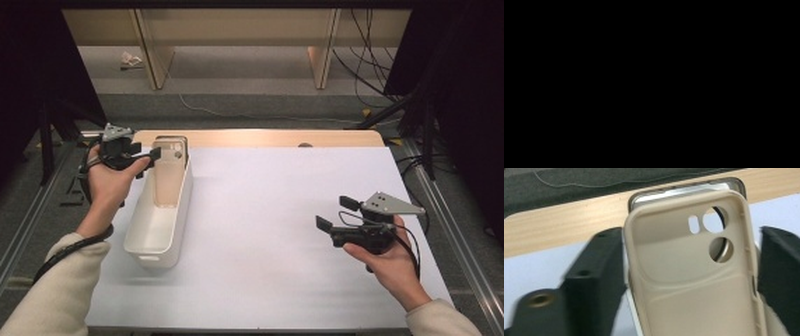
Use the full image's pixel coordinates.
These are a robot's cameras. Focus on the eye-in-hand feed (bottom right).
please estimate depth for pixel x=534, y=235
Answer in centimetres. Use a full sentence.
The camera is separated from pixel x=534, y=235 by 36.8cm.

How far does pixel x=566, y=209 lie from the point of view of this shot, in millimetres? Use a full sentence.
Pixel x=566, y=209 lies at roughly 396mm from the camera.

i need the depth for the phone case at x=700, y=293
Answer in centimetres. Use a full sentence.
Measured from the camera, the phone case at x=700, y=293 is 18.3cm away.

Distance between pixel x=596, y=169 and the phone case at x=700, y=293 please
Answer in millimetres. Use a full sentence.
Taking depth into account, pixel x=596, y=169 and the phone case at x=700, y=293 are 1486mm apart.

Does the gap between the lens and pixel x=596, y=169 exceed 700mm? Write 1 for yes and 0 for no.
1

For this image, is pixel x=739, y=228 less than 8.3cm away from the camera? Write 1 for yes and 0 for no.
0

